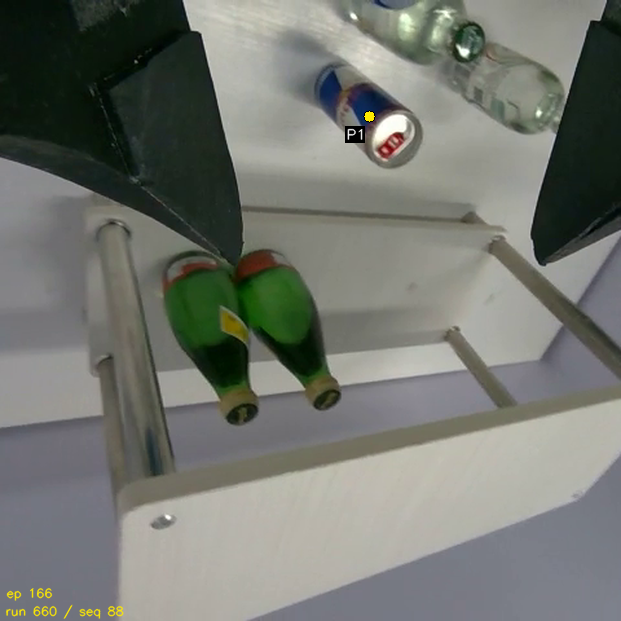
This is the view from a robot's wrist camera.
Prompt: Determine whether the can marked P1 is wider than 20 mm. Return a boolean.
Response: true

